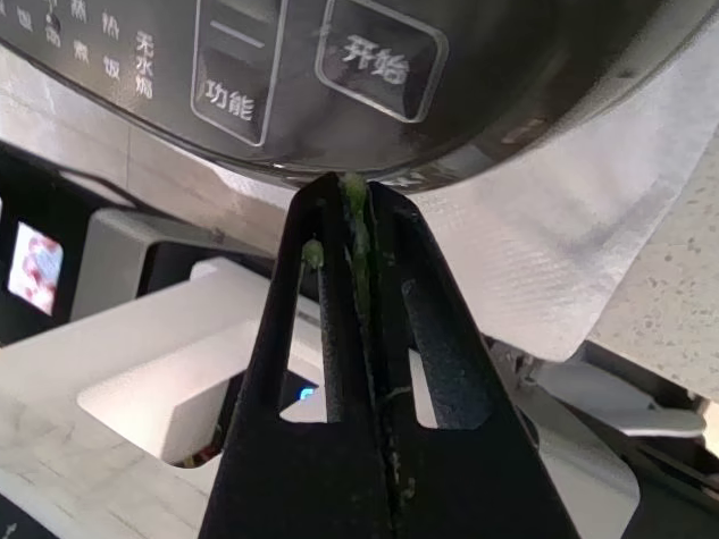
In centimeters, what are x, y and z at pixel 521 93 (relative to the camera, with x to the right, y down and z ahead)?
(2.7, -3.0, 12.8)

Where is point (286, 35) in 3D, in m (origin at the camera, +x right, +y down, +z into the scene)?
(-0.014, -0.045, 0.137)

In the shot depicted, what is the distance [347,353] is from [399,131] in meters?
0.06

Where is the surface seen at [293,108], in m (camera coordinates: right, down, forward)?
(-0.014, -0.033, 0.147)

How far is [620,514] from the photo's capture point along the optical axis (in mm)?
364

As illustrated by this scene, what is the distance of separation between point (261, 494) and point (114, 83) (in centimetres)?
12.1

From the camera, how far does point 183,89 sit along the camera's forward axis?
157 millimetres

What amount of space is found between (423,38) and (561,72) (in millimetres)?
24

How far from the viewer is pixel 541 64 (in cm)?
12.3

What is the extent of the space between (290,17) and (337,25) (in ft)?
0.03

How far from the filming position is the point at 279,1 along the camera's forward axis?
134 mm

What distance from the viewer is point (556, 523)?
76mm

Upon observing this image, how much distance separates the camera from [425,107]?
0.443 feet

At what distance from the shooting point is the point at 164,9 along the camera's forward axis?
0.15 m

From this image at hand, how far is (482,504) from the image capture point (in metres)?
0.08

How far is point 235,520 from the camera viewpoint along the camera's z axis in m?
0.08

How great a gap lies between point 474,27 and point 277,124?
0.157 ft
